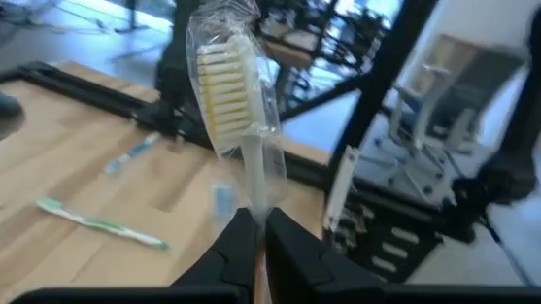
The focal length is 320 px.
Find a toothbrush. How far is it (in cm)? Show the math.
Location: (51, 205)
Endpoints: (38, 200), (167, 249)
Apparent span = sqrt((167 - 38)^2 + (249 - 200)^2) = 138 px
Physical span: about 19.0 cm
Distance = focal length * physical span / apparent span = 320 * 19.0 / 138 = 44.1 cm
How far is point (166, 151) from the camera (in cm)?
61.0
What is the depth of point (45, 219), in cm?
40.7
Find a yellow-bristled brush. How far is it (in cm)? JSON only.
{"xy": [231, 92], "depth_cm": 10.3}
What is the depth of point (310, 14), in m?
1.90
